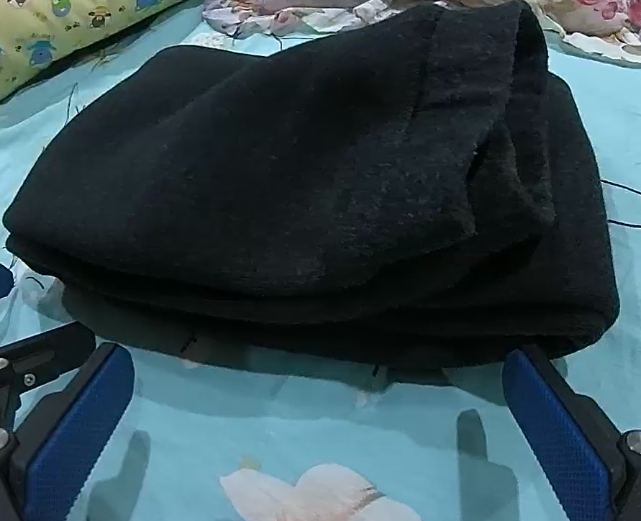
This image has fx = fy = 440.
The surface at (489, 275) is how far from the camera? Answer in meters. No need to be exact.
Close to 0.12 m.
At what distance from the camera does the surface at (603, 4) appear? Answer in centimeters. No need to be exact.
Approximately 25 cm.
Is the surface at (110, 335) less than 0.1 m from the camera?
No.
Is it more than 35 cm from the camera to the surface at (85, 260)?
No.
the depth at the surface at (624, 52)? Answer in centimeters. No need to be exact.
Depth: 24 cm.
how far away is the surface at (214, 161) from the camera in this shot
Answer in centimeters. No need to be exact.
That's 14 cm.
